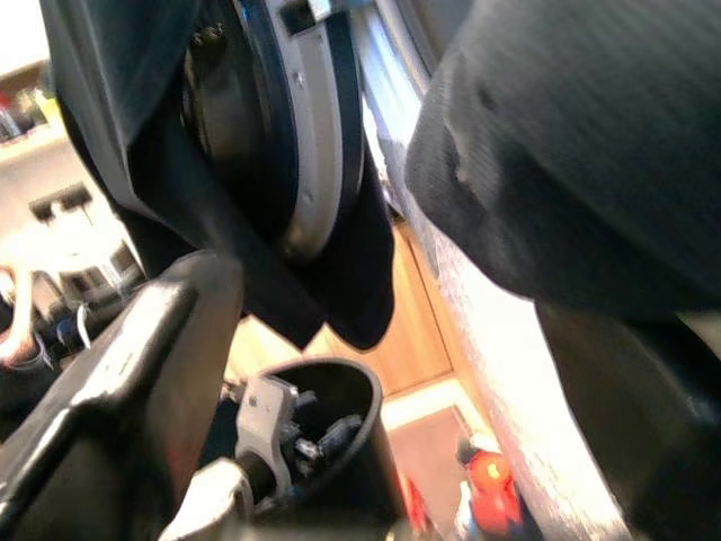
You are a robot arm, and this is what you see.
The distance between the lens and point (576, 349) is 7.6 centimetres.
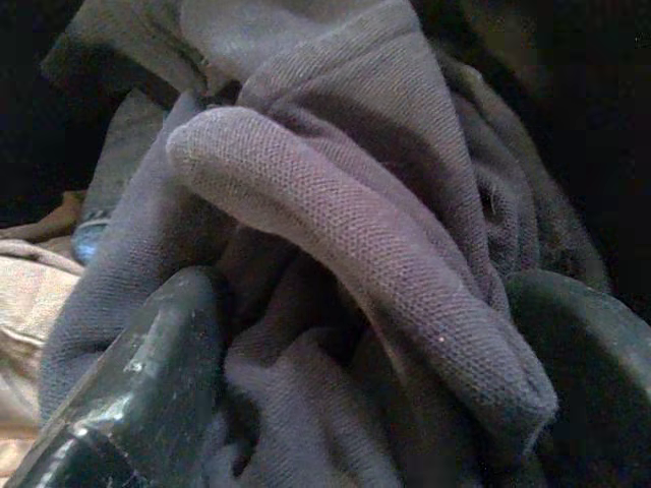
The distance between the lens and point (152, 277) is 9.2 centimetres.
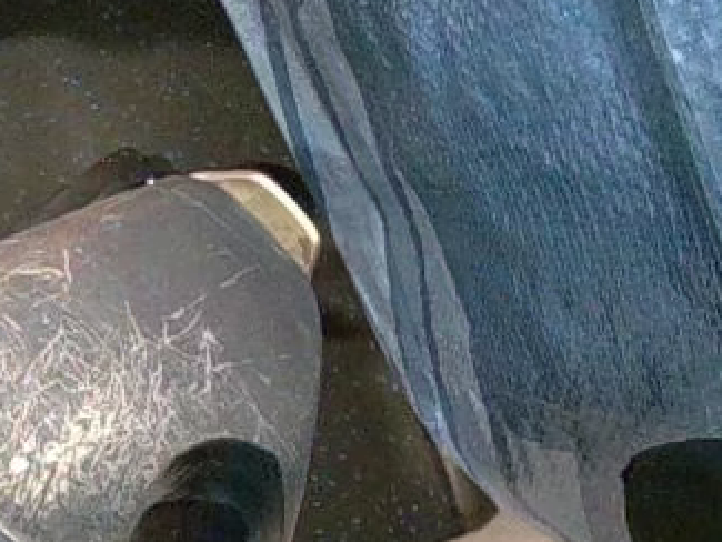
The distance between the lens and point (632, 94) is 13.4 centimetres.
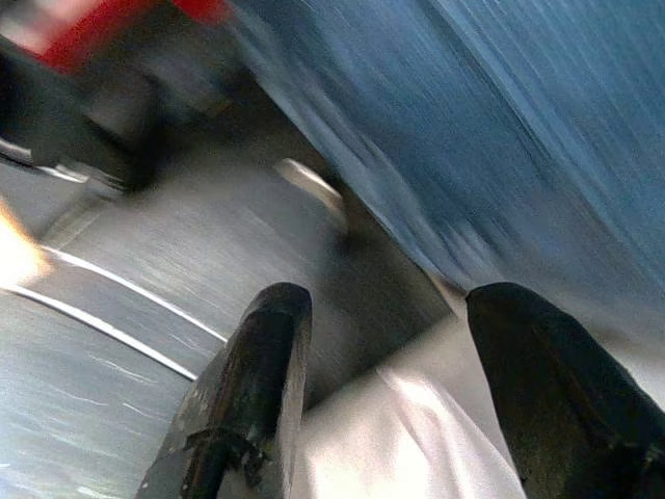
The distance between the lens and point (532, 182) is 13.4 centimetres.
